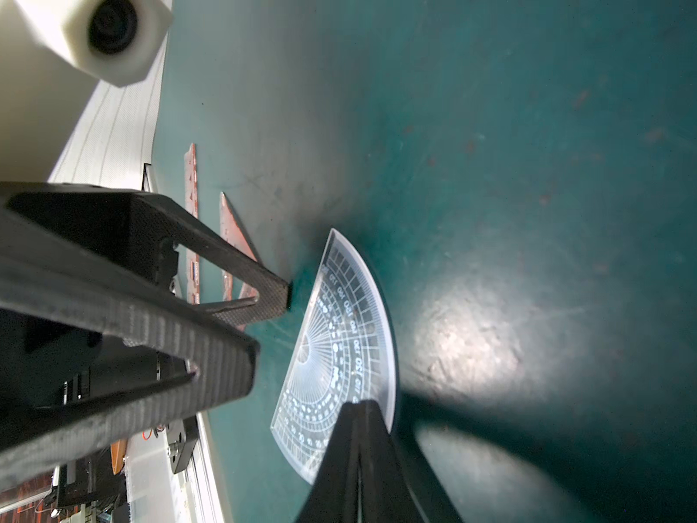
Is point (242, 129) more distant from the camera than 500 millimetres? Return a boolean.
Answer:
false
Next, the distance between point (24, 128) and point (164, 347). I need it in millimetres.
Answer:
82 millimetres
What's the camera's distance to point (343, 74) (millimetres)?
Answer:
116 millimetres
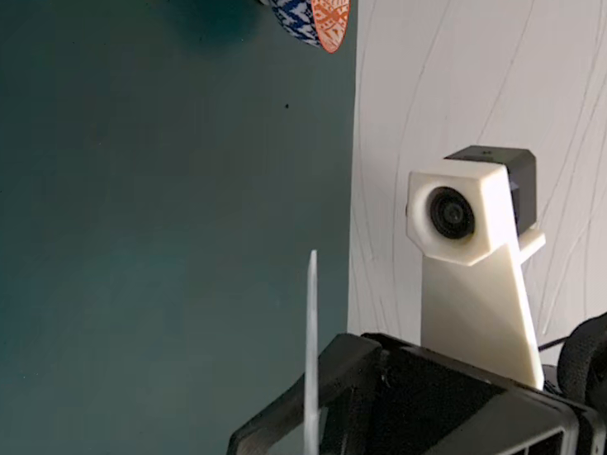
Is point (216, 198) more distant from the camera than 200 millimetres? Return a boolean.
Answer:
true
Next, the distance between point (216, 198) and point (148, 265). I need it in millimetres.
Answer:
79 millimetres
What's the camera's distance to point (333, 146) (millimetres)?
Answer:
588 millimetres
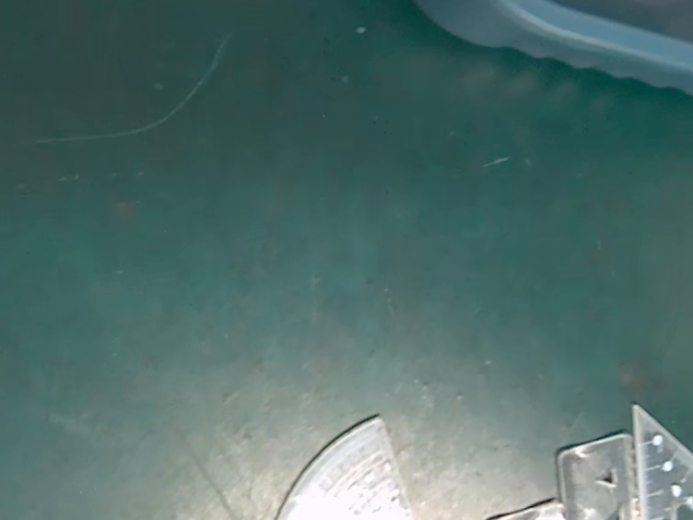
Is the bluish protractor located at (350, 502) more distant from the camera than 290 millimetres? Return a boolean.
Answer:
false
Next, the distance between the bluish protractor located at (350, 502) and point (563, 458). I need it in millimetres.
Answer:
79 millimetres
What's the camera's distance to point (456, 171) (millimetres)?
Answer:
204 millimetres
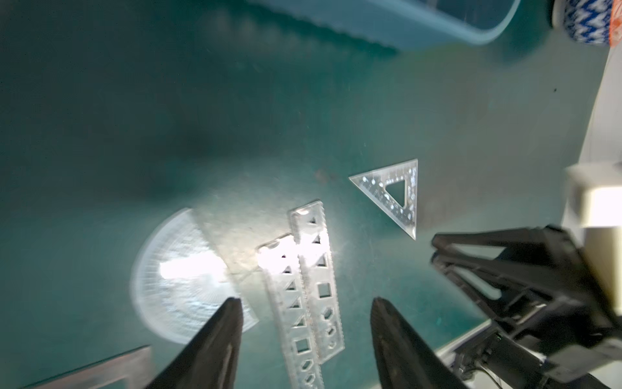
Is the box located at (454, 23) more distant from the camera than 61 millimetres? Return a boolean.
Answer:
true
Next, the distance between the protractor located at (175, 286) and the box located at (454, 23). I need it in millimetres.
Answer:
229 millimetres
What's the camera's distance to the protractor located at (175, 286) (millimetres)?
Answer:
146 millimetres
